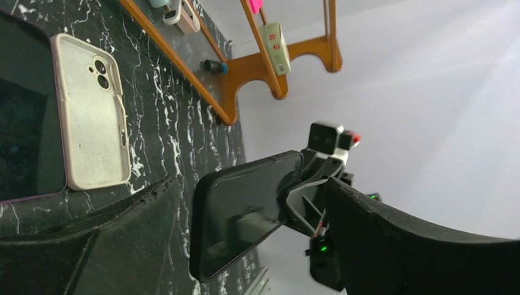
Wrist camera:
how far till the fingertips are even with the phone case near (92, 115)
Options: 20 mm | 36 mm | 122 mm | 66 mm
122 mm
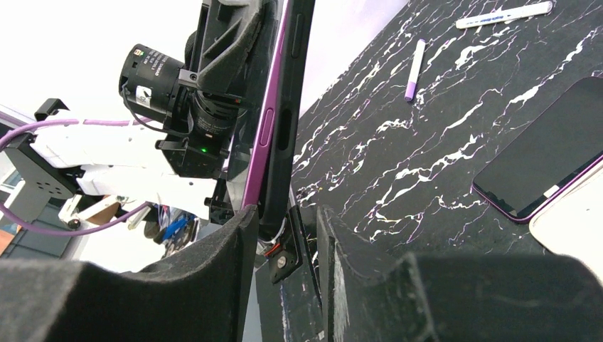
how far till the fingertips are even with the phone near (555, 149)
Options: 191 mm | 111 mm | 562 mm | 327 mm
111 mm
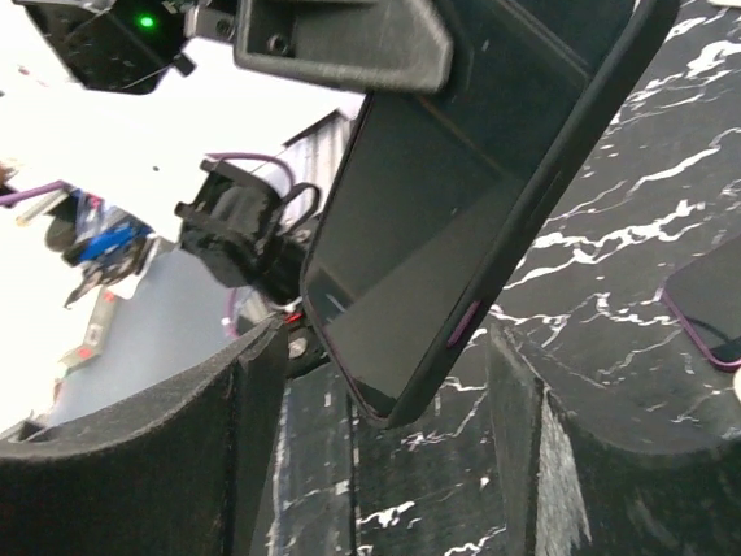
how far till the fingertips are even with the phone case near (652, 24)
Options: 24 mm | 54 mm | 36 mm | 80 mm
24 mm
